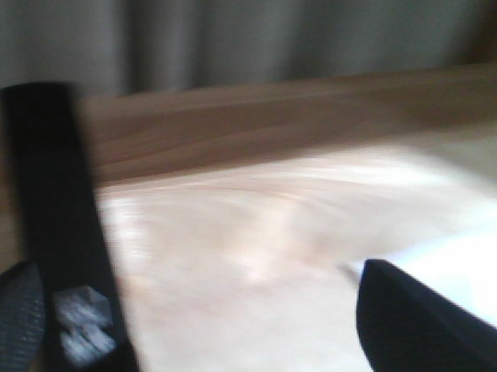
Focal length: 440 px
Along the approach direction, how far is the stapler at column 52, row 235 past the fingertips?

Estimated 5.6 cm.

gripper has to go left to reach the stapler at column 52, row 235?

Yep.

